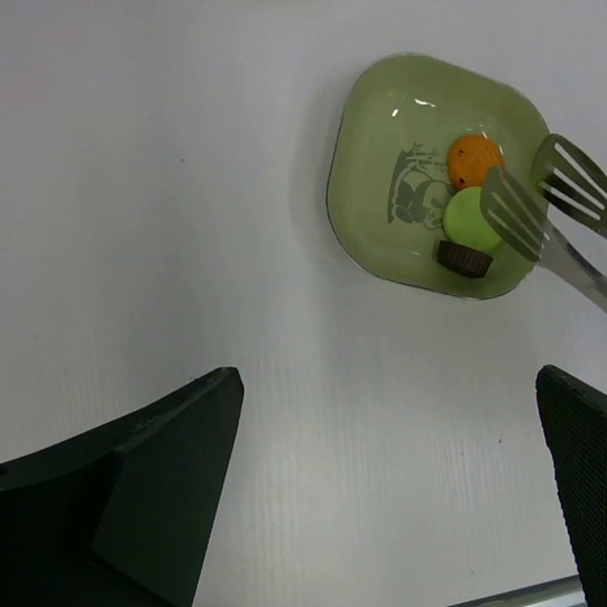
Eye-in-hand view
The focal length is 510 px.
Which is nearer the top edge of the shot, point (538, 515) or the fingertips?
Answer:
the fingertips
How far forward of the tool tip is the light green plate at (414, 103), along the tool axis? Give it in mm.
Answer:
239 mm
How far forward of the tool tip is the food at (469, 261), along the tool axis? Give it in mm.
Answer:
153 mm
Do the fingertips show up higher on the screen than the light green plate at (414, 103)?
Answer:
no
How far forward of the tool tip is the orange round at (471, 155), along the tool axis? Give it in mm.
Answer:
221 mm
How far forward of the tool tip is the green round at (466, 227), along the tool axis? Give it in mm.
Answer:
178 mm
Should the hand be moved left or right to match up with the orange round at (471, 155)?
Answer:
right
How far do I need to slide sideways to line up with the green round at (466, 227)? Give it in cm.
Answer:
5.3 cm to the right
